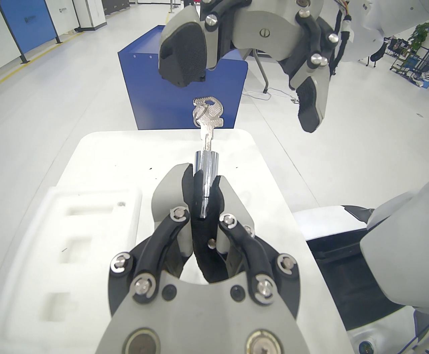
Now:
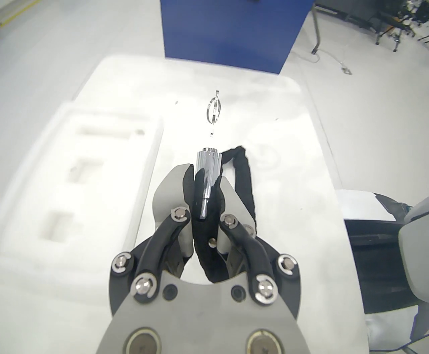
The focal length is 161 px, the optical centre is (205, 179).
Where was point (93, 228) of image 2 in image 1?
[88, 304]
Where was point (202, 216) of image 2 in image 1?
moved
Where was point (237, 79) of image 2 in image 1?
[199, 138]
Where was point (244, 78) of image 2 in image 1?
hidden
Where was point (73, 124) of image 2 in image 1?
[60, 206]
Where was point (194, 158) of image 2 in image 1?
hidden
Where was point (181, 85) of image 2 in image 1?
[152, 152]
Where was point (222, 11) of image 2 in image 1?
[177, 90]
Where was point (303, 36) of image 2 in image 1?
[252, 79]
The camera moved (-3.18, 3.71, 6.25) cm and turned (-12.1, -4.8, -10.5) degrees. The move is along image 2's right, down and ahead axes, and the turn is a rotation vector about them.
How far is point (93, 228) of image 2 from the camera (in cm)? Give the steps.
In image 1: (88, 304)
Lens distortion: too large to triangulate
Depth by eye ≈ 22.0 cm
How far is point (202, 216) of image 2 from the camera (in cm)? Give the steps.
In image 1: it moved, so can't triangulate
Depth by eye ≈ 10.7 cm
